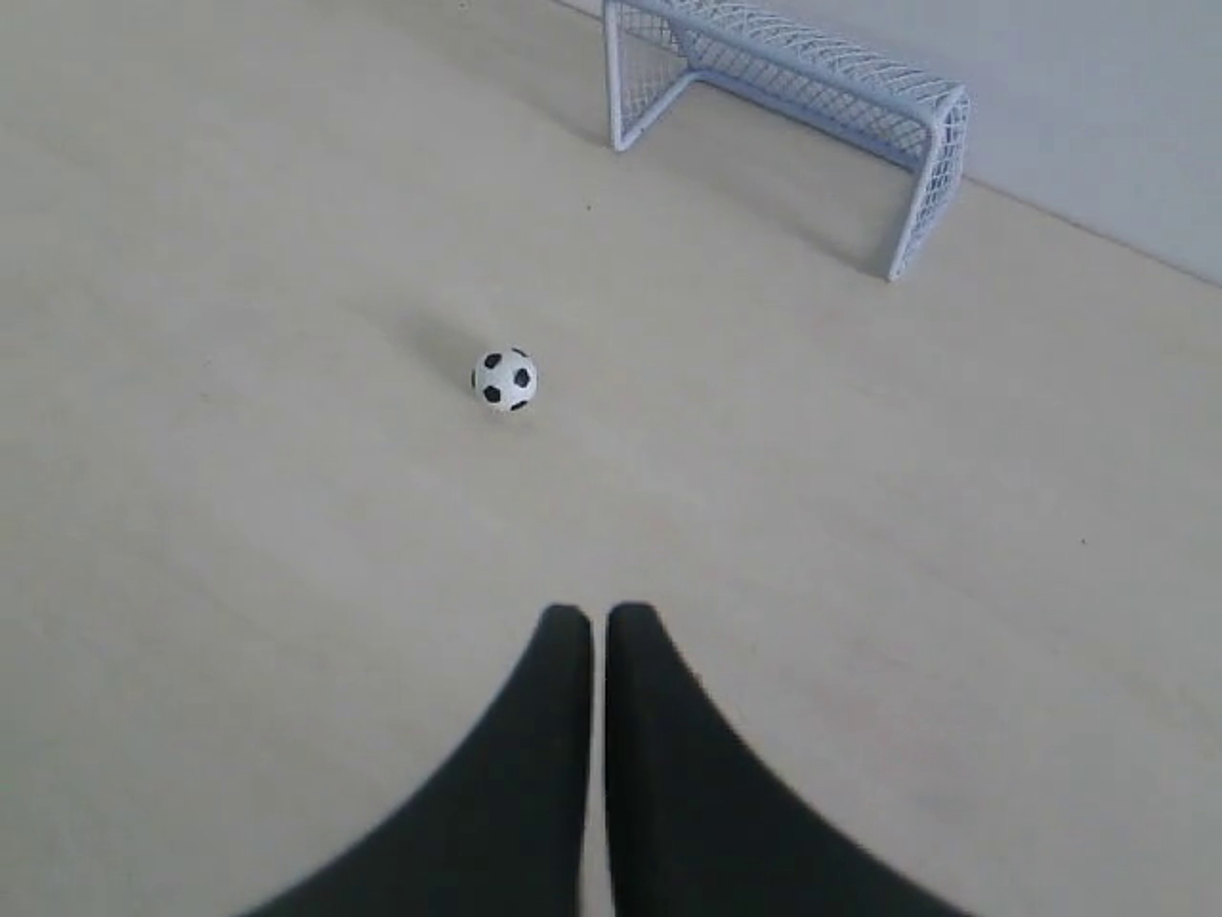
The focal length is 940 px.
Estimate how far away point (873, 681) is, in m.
0.442
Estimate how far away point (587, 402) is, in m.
0.526
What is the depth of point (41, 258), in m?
0.604
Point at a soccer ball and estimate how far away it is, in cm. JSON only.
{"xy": [503, 377], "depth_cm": 50.0}
